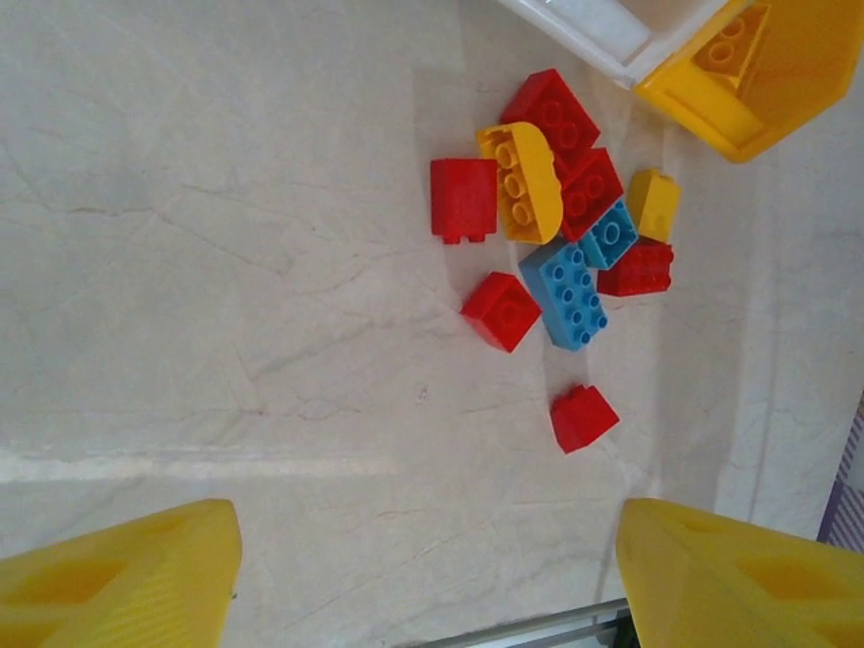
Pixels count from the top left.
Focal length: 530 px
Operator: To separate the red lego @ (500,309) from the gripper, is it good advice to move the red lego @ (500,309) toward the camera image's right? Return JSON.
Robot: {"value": "yes"}
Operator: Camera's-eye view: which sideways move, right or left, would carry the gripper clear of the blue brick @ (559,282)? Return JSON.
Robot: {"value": "left"}
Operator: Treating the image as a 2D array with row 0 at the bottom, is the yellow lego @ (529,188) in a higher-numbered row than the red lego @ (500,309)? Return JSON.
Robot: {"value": "yes"}
